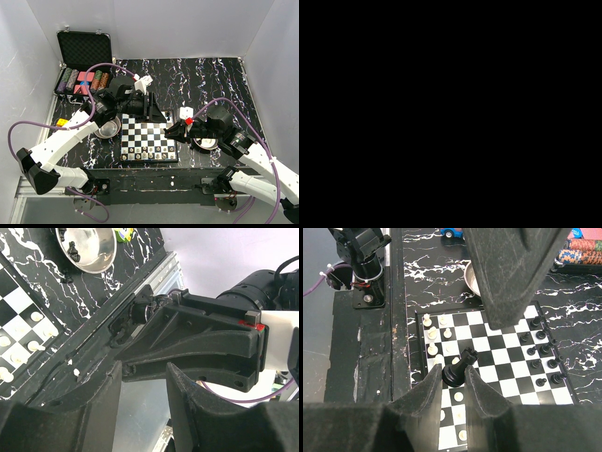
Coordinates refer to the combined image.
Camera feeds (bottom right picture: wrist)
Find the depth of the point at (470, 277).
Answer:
0.476 metres
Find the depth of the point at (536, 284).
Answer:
0.085 metres
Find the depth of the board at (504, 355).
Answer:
0.402 metres
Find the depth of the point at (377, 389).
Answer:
0.379 metres
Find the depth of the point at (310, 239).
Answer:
0.540 metres
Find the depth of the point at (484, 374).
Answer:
0.383 metres
